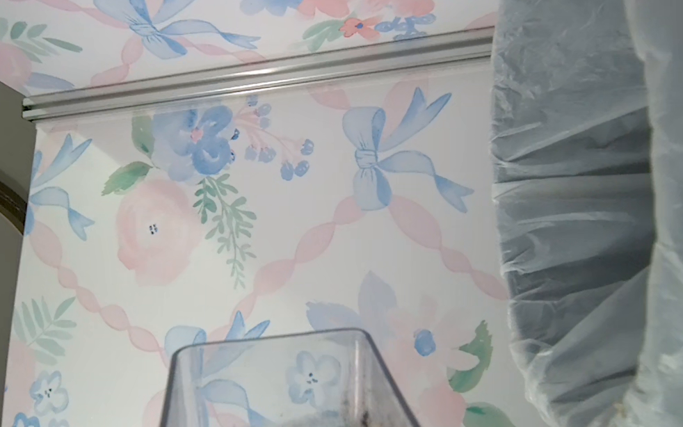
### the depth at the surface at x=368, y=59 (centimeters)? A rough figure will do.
66

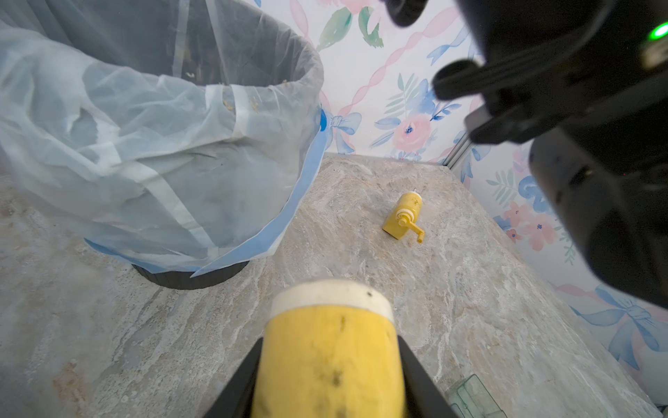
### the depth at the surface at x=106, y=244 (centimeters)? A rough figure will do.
21

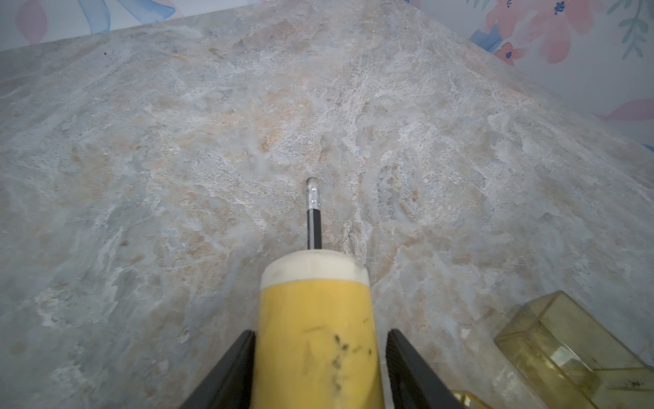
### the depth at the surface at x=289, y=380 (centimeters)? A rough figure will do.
7

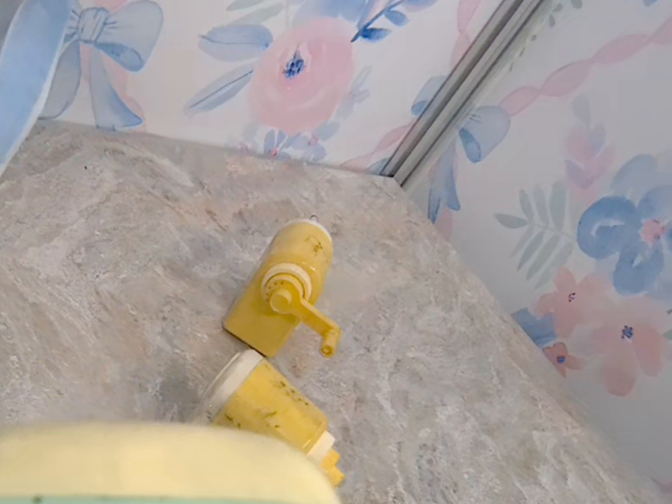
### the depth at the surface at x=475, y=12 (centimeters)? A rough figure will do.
90

